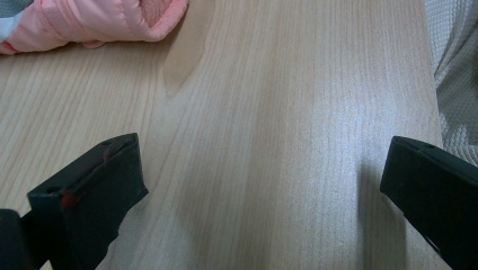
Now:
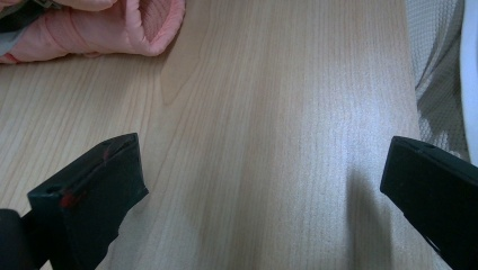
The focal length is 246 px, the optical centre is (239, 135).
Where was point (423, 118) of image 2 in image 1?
[439, 112]
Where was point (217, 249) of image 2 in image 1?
[222, 249]
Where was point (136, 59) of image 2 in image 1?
[139, 49]
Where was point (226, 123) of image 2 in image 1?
[232, 116]
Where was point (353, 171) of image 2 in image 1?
[368, 167]
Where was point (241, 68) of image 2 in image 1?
[248, 58]
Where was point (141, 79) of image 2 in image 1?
[143, 70]
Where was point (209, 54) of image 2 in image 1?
[214, 44]
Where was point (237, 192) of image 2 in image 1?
[244, 189]
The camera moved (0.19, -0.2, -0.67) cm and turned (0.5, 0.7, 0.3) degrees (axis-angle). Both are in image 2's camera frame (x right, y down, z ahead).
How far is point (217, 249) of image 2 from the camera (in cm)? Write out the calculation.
Same point in image 1: (222, 249)
Lens distortion: small
Corrected for the turn = (222, 249) rotated by (-0.5, -0.7, -0.3) degrees = (220, 252)
Shift in x = 220 - 217 = 3 px, too small to triangulate
Depth ≈ 10.6 cm
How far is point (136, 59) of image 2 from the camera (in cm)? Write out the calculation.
Same point in image 1: (139, 49)
Lens distortion: small
Corrected for the turn = (139, 49) rotated by (-0.5, -0.7, -0.3) degrees = (135, 52)
Shift in y = 52 - 59 = -7 px, too small to triangulate
Depth ≈ 15.4 cm
